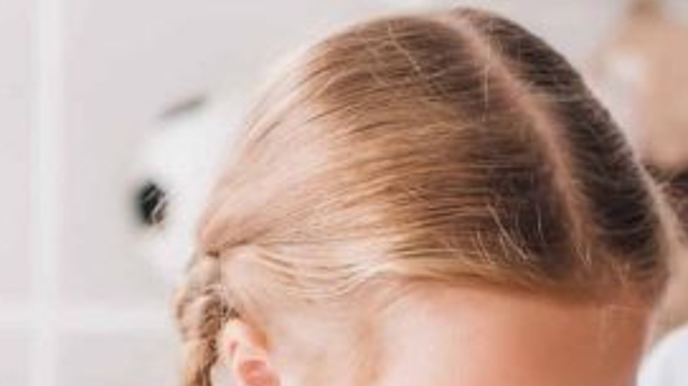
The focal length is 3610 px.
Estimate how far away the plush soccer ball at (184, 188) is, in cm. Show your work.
Edge pixels: (241, 89), (166, 282)
Actual size ≈ 17.1 cm
Size in the image = √((241 - 166)² + (282 - 89)²) = 207 px
Distance = focal length × actual size / size in the image = 3610 × 17.1 / 207 = 298.2 cm
